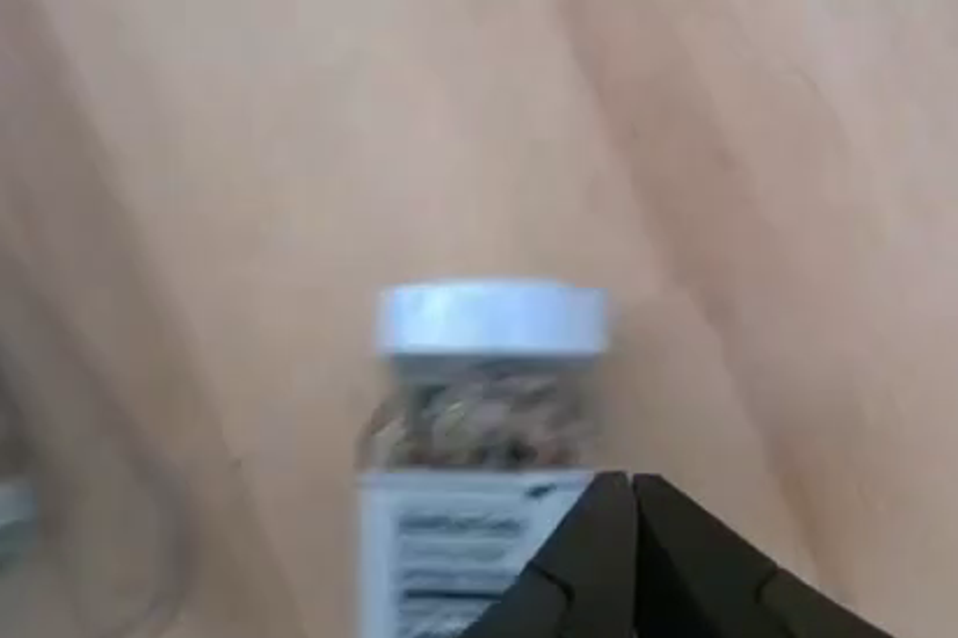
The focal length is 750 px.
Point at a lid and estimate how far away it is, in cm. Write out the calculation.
Location: (502, 316)
Opposite edges: (492, 281), (492, 356)
Size in pixels = 356 - 281 = 75 px
True size: about 1.2 cm
Depth = focal length * true size / size in pixels = 750 * 1.2 / 75 = 12.0 cm
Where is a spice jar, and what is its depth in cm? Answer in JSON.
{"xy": [476, 441], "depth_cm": 12.3}
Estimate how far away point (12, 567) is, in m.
0.174
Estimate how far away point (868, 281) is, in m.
0.165
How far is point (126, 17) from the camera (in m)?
0.171
